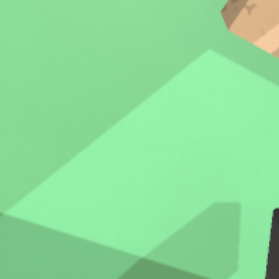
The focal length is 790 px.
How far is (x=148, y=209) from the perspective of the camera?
183mm

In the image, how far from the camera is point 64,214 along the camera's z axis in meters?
0.183

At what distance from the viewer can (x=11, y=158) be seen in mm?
175

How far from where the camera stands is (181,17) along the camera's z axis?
161mm
